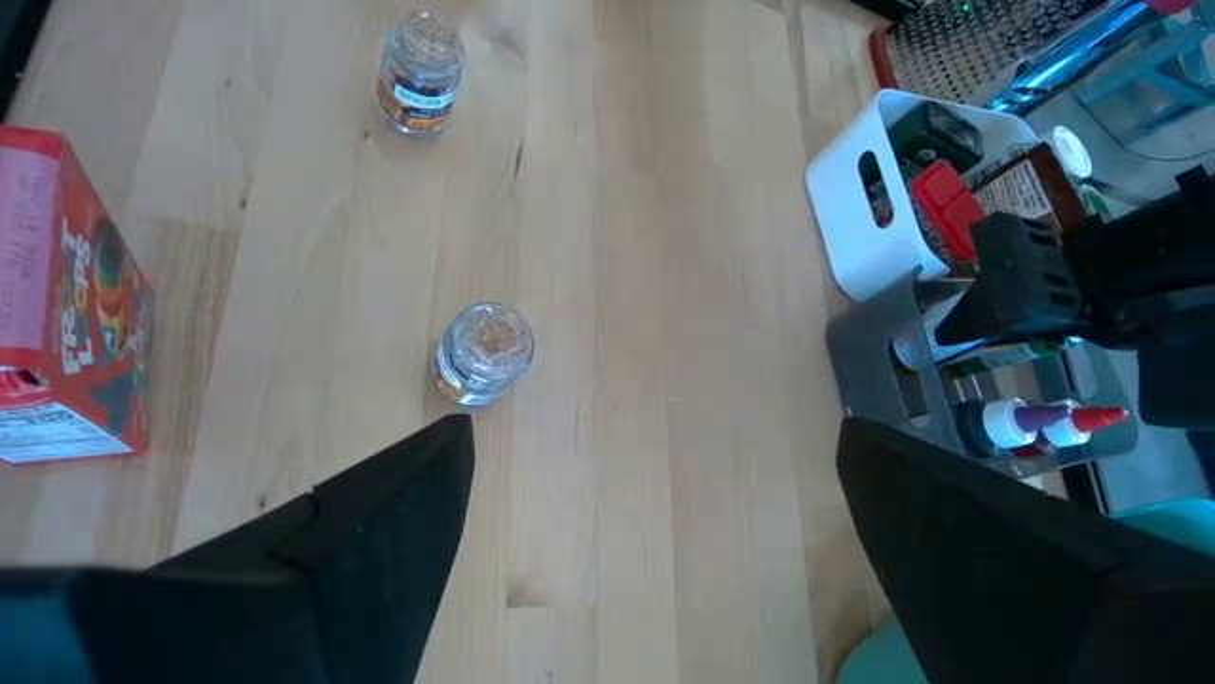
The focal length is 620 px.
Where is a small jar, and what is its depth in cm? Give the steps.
Position in the image: (424, 48)
Endpoints: (382, 64), (457, 83)
Apparent size = √((457 - 382)² + (83 - 64)²) = 77 px
Real size ≈ 3.9 cm
Distance = focal length · real size / apparent size = 620 · 3.9 / 77 = 31.4 cm
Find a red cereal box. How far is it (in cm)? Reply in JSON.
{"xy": [78, 303], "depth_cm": 18.1}
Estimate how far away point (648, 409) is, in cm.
36.3
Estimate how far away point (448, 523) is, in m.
0.093
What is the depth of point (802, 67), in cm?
53.7
